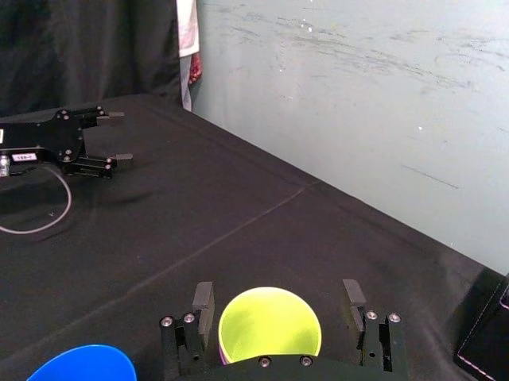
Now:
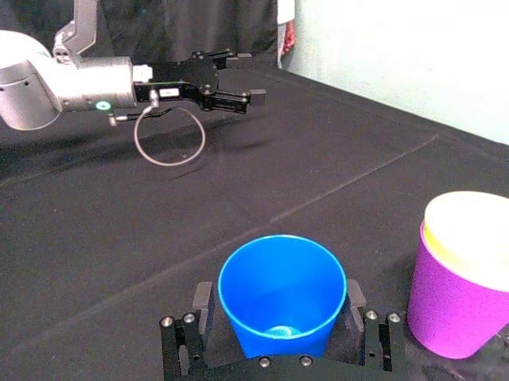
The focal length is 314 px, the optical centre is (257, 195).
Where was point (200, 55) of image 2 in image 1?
[65, 115]
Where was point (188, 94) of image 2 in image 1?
[49, 158]
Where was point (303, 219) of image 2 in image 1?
[162, 287]
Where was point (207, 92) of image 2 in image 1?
[66, 159]
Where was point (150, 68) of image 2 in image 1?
[2, 131]
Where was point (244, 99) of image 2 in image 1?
[108, 166]
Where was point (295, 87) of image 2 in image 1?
[188, 129]
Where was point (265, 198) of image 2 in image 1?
[129, 263]
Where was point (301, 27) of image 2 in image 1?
[206, 59]
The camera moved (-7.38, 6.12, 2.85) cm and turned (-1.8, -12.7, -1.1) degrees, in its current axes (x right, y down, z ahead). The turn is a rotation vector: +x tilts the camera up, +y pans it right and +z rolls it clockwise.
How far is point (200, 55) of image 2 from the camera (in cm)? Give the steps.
Same point in image 1: (65, 115)
Lens distortion: small
With the camera's turn undone = (65, 115) rotated by (1.8, 12.7, 1.1) degrees = (151, 110)
Parallax in y = 110 - 55 = 55 px
Pixels from centre = 110 - 195 = -85 px
Depth = (focal length * move down - pixels from centre * move ahead) / parallax = (314 * 6.12 - (-85) * 2.85) / 55 = (1921.68 - (-242.25)) / 55 = 2163.93 / 55 = 39.3 cm
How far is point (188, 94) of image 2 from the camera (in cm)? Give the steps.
Same point in image 1: (49, 158)
Lens distortion: small
With the camera's turn undone = (49, 158) rotated by (1.8, 12.7, 1.1) degrees = (138, 150)
Parallax in y = 150 - 94 = 56 px
Pixels from centre = 150 - 195 = -45 px
Depth = (focal length * move down - pixels from centre * move ahead) / parallax = (314 * 6.12 - (-45) * 2.85) / 56 = (1921.68 - (-128.25)) / 56 = 2049.93 / 56 = 36.6 cm
